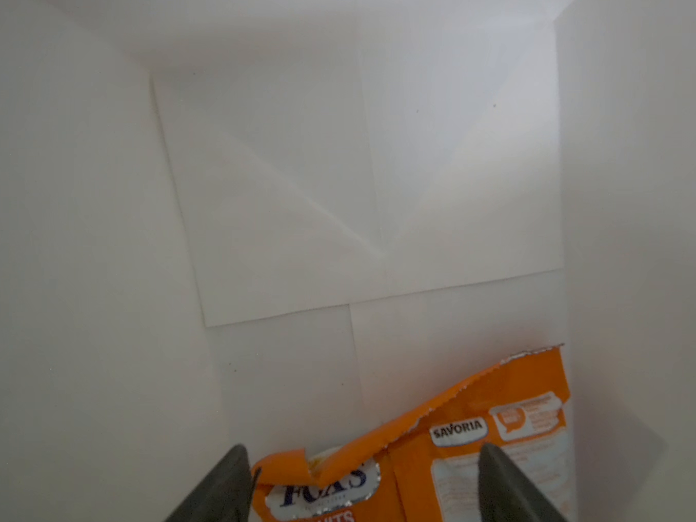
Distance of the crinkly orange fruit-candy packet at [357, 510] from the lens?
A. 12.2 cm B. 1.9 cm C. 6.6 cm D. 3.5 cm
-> A
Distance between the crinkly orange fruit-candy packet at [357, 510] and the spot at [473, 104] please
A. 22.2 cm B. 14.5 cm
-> B
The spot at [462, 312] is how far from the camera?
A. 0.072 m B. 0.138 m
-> B
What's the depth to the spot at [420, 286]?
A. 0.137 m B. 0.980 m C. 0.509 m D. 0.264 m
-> A
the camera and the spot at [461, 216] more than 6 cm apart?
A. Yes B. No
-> A
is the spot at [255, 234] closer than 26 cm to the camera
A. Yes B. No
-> A
